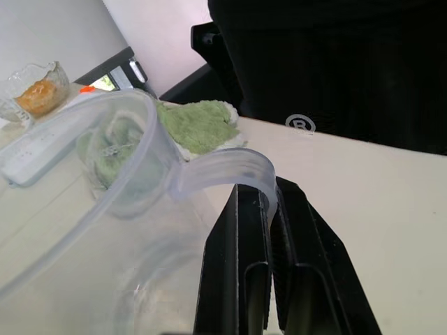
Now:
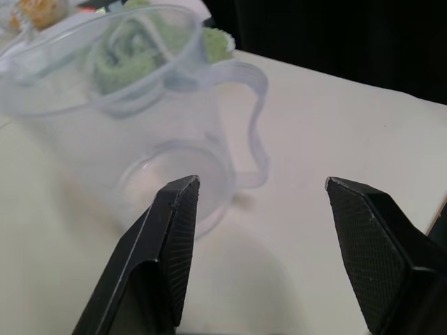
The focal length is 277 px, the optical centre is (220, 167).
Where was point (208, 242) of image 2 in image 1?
out of view
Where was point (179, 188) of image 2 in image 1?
on the gripper
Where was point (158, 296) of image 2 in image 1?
on the gripper
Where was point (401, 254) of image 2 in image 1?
on the gripper
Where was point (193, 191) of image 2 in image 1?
on the gripper
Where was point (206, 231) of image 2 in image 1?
out of view
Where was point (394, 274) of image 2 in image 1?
on the gripper
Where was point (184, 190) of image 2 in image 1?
on the gripper
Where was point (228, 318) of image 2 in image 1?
out of view
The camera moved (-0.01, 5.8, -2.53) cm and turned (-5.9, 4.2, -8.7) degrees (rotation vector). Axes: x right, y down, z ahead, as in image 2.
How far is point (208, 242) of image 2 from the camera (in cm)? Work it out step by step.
Match in image 1: out of view, so can't triangulate
Depth ≈ 16.7 cm
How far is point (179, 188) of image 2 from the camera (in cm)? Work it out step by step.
Match in image 1: it moves with the camera, so can't triangulate
Depth ≈ 8.1 cm
